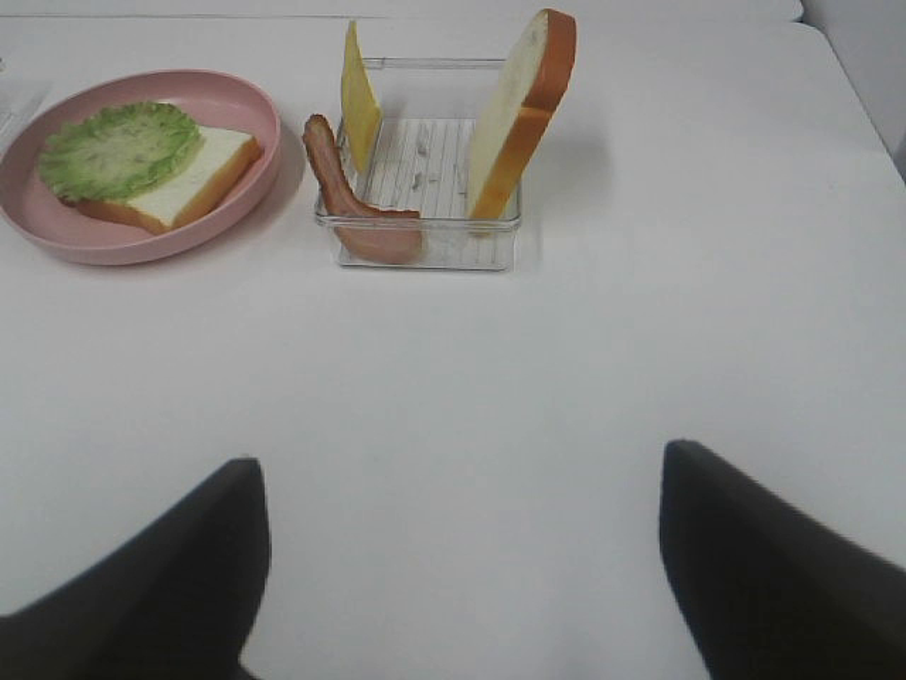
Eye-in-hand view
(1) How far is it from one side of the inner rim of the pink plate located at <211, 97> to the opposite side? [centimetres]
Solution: 19.6
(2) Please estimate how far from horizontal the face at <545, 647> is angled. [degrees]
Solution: 0
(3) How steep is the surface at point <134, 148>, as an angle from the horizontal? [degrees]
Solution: 2
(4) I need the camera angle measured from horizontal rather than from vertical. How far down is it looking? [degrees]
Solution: 53
